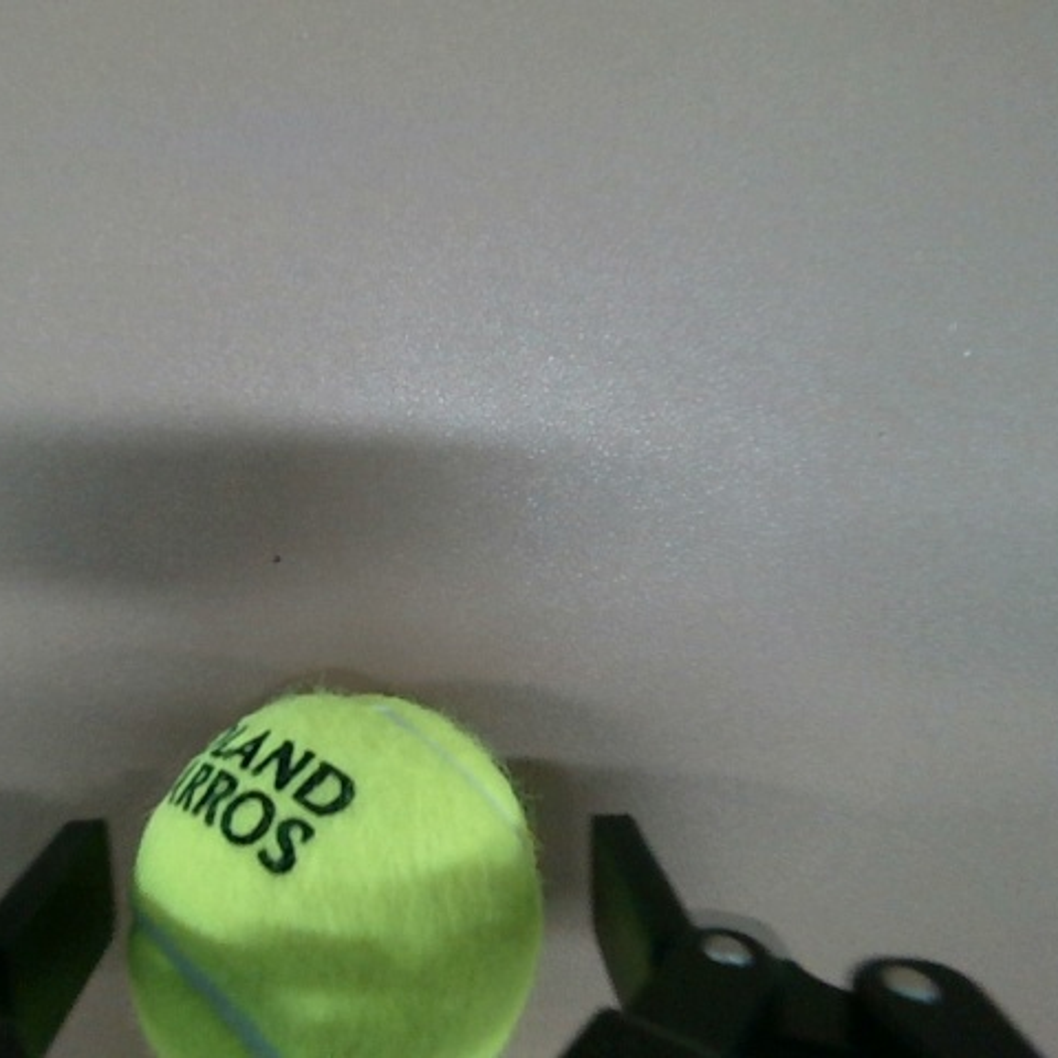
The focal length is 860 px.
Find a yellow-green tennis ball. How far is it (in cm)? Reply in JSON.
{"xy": [338, 882], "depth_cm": 11.2}
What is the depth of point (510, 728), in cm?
16.8
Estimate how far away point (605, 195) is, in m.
0.161
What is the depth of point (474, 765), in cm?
13.3
